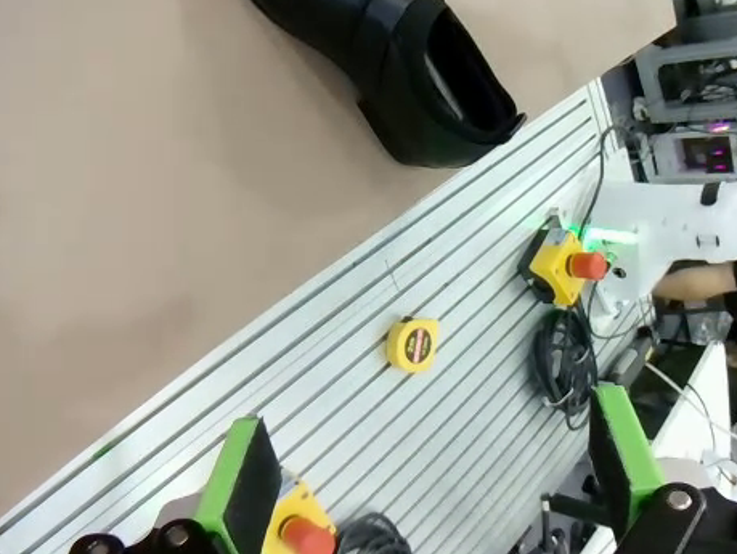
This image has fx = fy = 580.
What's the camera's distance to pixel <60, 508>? 42.9 cm
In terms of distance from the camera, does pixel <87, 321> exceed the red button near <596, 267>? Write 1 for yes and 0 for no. 0
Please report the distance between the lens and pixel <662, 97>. 238.4 cm
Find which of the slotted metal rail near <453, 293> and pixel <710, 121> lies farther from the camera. pixel <710, 121>
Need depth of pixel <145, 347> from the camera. 33.4 cm
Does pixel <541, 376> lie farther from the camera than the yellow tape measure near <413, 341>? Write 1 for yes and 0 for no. 1
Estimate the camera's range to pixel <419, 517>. 69.9 cm
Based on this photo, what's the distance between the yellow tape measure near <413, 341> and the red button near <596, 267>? 26.8 cm
